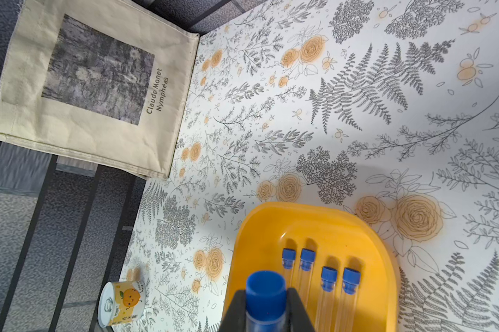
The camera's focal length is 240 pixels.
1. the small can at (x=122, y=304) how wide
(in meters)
0.090 m
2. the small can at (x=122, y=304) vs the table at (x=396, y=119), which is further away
the small can
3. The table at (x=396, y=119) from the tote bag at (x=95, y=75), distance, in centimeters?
55.4 cm
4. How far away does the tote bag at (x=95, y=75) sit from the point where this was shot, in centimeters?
48.7 cm
